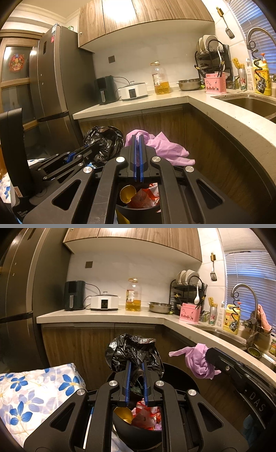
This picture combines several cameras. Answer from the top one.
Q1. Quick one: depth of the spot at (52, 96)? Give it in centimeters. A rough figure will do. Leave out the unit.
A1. 73

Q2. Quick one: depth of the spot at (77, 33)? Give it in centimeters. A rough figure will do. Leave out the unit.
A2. 88

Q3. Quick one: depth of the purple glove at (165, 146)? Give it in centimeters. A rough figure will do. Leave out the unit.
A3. 14

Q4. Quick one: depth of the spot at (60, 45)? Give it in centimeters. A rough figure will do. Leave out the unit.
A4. 66

